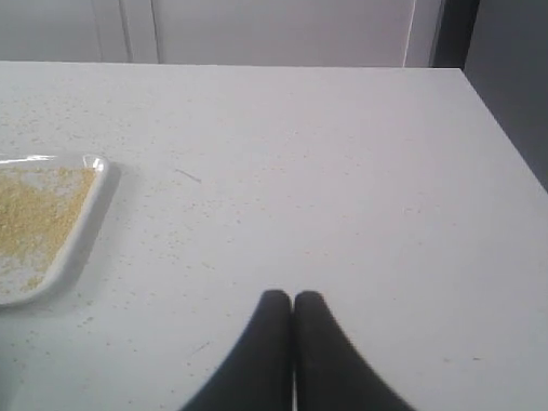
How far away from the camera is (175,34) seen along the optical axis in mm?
902

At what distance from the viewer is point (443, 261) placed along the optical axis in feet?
1.427

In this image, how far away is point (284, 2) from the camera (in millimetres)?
869

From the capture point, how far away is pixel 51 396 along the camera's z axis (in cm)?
33.0

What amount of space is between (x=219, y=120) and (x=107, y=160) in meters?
0.141

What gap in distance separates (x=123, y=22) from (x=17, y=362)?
688 millimetres

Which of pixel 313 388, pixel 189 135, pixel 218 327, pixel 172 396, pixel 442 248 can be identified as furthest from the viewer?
pixel 189 135

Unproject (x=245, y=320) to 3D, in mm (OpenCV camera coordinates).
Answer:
(-20, 81, 380)

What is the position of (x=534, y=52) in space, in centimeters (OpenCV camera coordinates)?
(46.6, -27.4, 94.4)

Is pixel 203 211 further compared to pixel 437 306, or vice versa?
pixel 203 211

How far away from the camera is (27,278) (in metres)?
0.403

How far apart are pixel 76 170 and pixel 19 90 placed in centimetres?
20.4

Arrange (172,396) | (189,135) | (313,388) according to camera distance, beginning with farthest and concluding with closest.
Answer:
(189,135)
(172,396)
(313,388)

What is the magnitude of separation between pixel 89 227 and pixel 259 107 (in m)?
0.266

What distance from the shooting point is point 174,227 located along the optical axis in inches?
18.05

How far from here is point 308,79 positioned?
0.699 metres

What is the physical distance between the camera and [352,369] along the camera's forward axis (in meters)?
0.083

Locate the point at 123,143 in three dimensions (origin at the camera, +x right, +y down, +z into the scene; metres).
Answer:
(-0.158, -0.066, 0.564)

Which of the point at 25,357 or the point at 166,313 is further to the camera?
the point at 166,313

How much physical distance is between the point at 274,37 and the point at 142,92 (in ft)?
1.084

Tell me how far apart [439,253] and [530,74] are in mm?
687

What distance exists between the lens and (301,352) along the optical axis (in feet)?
0.305

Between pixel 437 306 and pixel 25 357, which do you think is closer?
pixel 25 357
